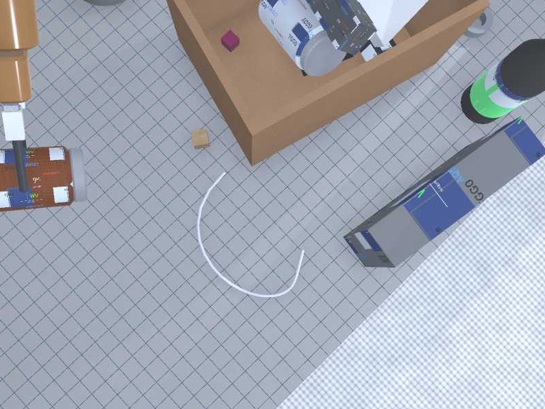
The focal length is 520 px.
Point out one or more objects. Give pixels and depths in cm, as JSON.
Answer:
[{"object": "box", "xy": [445, 195], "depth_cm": 72.4}, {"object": "jar", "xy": [44, 178], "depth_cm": 58.8}, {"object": "block", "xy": [230, 40], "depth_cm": 90.8}]

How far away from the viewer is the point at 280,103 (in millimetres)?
922

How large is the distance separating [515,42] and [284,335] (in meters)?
0.672

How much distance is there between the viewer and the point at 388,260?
2.360 ft

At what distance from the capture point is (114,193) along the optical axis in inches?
35.24

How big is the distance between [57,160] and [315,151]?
45.6 centimetres

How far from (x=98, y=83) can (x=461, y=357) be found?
1258 millimetres

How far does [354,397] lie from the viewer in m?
1.524

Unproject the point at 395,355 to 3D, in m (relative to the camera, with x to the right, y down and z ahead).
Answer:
(0.361, 0.443, 1.542)

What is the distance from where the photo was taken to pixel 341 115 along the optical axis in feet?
3.016

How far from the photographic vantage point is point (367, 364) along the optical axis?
1536 millimetres

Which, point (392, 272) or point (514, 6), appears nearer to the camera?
point (392, 272)

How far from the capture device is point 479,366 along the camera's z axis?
1.549m

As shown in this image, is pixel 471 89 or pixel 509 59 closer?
pixel 509 59

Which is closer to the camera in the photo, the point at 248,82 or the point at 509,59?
the point at 509,59

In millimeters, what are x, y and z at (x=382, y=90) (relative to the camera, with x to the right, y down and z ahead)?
(190, -197, 904)

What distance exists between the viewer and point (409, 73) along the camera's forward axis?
2.915 feet

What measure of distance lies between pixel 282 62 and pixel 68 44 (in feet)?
1.237
